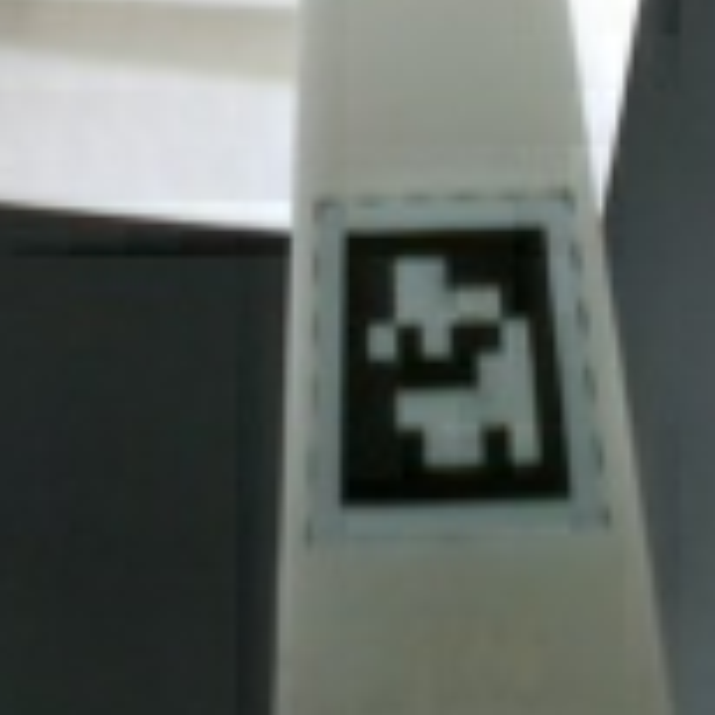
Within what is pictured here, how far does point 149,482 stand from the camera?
0.943 feet

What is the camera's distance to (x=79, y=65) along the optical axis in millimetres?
214

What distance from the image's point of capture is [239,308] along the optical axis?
0.268 m

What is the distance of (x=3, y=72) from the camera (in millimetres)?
214

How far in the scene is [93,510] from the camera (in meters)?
0.291

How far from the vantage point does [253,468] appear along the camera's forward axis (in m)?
0.287

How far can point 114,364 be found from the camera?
0.895ft

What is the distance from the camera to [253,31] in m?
0.216

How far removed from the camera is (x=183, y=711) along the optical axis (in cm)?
32.1
